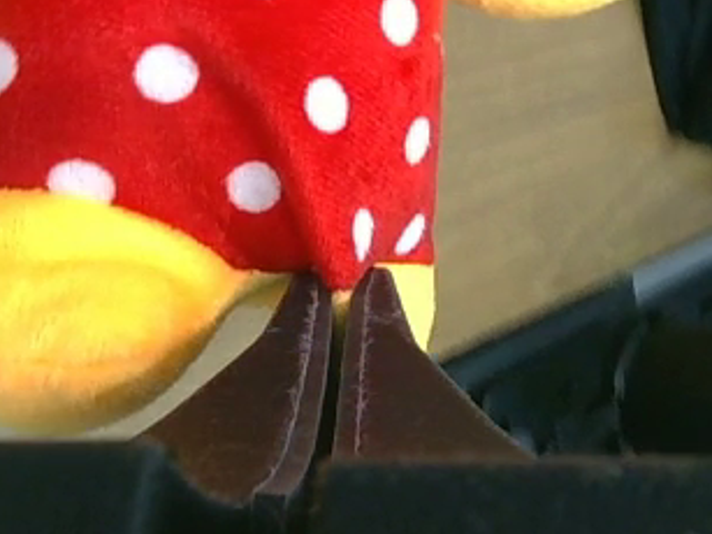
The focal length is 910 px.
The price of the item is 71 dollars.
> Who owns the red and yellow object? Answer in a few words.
Can't tell from the photo.
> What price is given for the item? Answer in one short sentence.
The price given is 71 dollars.
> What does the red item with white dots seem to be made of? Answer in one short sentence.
It seems to be made of soft, plush fabric.
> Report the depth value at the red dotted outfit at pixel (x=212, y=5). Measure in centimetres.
11.6
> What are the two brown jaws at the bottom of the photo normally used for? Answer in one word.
Gripping
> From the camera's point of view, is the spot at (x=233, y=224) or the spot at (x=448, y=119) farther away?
spot at (x=448, y=119)
